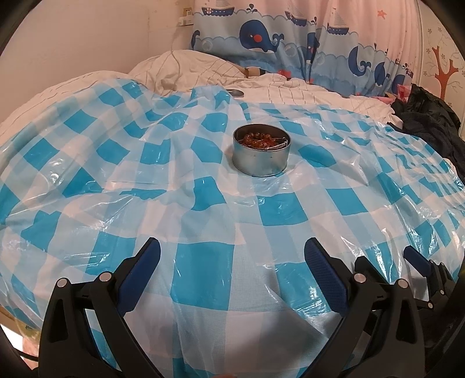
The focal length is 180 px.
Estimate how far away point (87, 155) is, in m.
0.224
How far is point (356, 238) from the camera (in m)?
0.168
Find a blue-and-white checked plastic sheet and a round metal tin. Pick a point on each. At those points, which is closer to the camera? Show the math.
Blue-and-white checked plastic sheet: at (203, 270), depth ≈ 13.5 cm
Round metal tin: at (260, 151), depth ≈ 25.0 cm
Compare the depths: 13.5 < 25.0
Answer: blue-and-white checked plastic sheet
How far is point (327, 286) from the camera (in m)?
0.074
